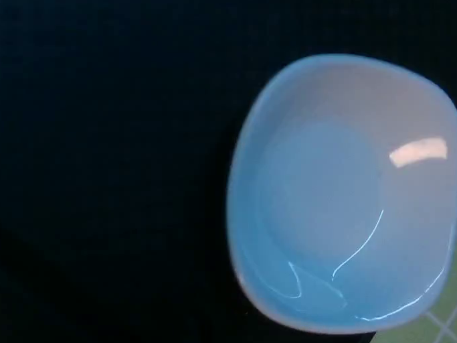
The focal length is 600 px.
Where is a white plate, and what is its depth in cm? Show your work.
Location: (344, 196)
Edge pixels: (327, 333), (359, 56)
Apparent size = sqrt((359 - 327)**2 + (333 - 56)**2) = 279 px
Real size ~ 13.3 cm
Distance from the camera = focal length * real size / apparent size = 600 * 13.3 / 279 = 28.6 cm
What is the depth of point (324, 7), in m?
0.312
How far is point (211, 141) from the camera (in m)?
0.290
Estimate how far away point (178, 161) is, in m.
0.286
